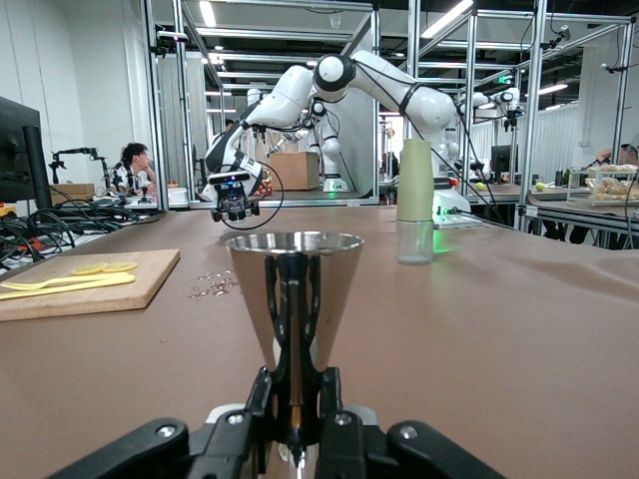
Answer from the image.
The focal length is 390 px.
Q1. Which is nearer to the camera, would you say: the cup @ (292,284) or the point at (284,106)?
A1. The cup @ (292,284).

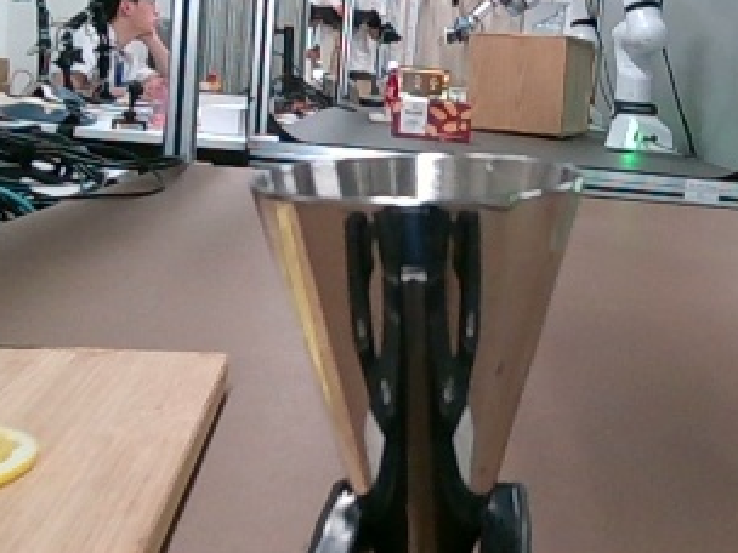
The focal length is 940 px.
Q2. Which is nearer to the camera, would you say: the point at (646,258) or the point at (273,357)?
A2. The point at (273,357).

